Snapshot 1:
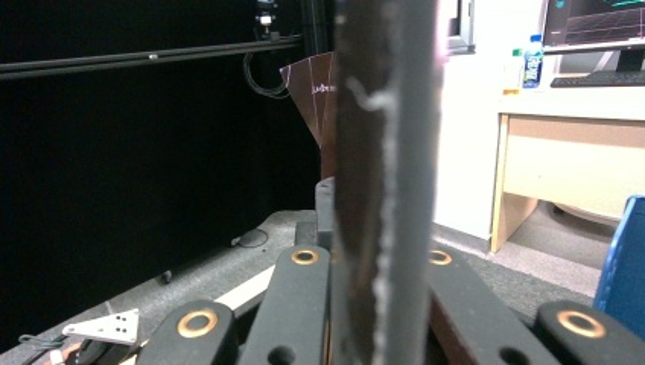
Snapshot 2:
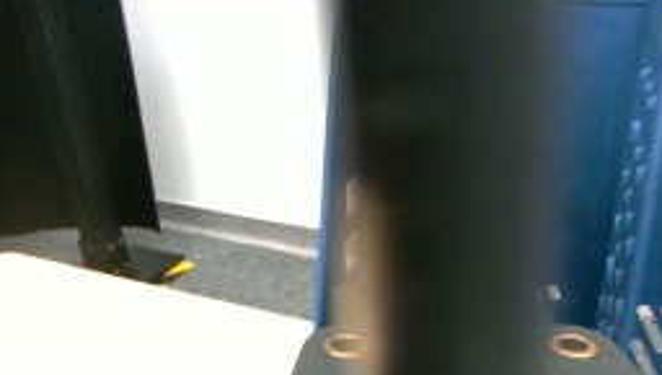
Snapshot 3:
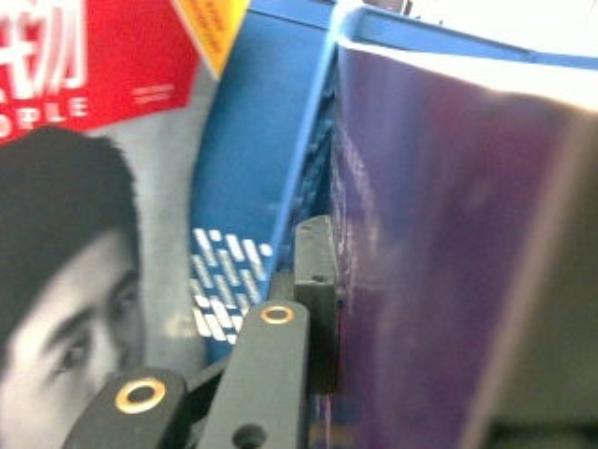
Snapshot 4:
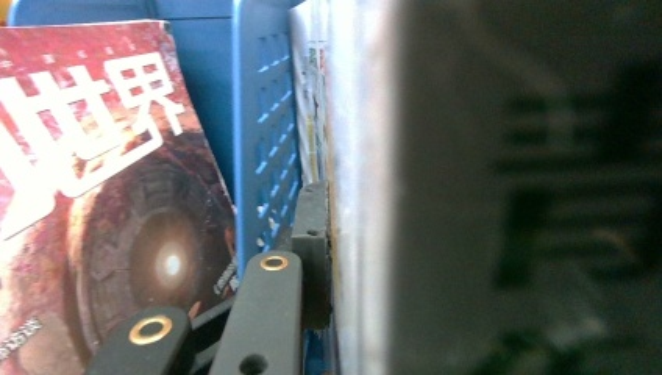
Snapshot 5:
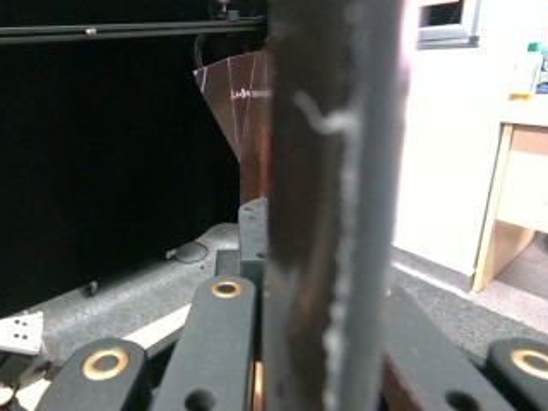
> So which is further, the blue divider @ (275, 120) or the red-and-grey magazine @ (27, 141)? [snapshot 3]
blue divider
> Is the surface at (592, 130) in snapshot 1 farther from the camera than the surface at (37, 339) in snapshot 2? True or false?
True.
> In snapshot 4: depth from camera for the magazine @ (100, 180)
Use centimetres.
13
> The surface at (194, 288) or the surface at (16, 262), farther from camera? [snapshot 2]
surface at (194, 288)
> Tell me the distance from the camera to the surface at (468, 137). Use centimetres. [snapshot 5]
134
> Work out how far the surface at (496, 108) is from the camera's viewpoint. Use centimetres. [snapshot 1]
131
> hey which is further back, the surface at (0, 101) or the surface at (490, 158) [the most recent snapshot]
surface at (490, 158)
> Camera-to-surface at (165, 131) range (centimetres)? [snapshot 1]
131
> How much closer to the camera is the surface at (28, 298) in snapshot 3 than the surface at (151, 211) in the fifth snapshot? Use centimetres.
138
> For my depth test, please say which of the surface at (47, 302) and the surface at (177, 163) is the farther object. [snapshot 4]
surface at (177, 163)
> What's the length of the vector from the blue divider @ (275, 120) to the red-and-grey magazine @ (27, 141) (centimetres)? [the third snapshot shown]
12
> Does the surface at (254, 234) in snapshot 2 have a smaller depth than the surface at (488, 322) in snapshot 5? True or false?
False.
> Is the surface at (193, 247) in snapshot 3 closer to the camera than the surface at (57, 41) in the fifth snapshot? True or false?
True.
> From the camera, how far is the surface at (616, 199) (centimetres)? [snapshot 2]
21
